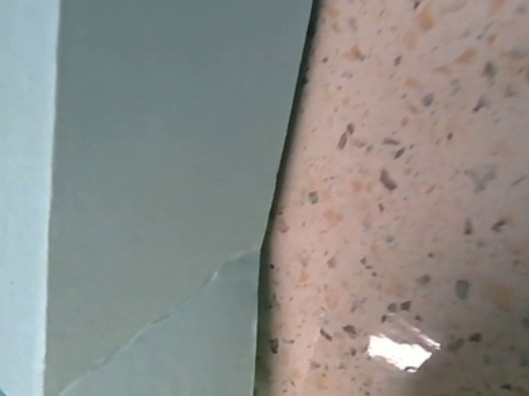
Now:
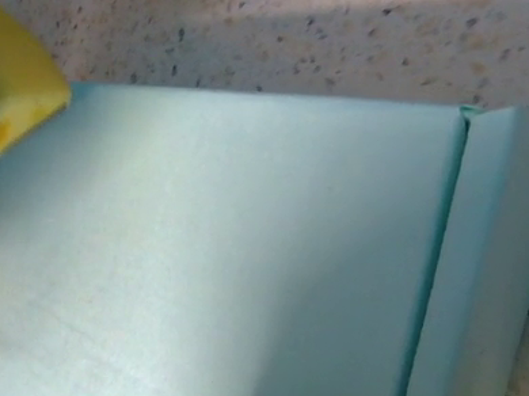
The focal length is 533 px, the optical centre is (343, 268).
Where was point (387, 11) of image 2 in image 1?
out of view
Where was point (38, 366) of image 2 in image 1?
out of view
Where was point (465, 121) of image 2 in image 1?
moved
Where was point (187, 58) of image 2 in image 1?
out of view
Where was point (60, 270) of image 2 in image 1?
out of view
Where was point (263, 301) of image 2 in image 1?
out of view
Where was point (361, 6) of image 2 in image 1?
out of view
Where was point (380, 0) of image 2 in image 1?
out of view
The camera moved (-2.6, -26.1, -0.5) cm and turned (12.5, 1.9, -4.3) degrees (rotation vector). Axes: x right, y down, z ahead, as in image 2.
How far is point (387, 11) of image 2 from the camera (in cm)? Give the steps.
Same point in image 1: out of view, so can't triangulate
Depth: about 13.0 cm
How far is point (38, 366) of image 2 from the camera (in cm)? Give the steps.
Same point in image 1: out of view, so can't triangulate
Depth: about 13.4 cm
